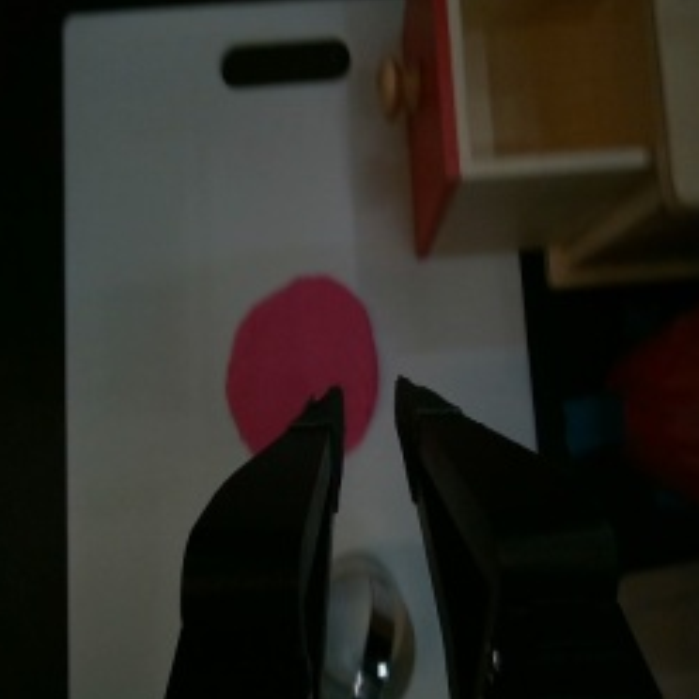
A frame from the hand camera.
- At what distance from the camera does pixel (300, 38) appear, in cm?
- 27.1 cm.
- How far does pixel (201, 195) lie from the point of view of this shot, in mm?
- 258 mm.
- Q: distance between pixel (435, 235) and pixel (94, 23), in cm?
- 23.1 cm.
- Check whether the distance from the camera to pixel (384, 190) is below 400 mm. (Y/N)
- Y.
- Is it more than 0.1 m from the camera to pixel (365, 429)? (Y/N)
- Y.
